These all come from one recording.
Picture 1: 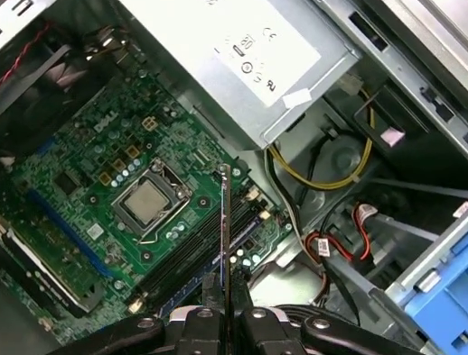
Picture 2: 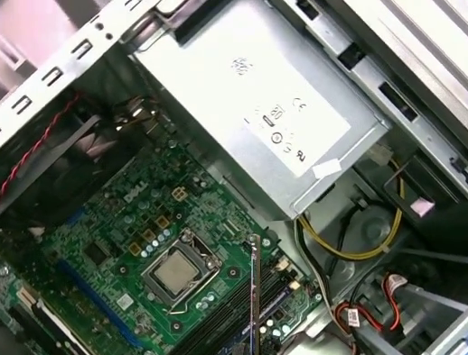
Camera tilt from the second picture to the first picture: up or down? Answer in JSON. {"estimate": "down"}
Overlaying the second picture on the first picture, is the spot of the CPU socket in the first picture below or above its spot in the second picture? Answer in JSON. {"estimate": "above"}
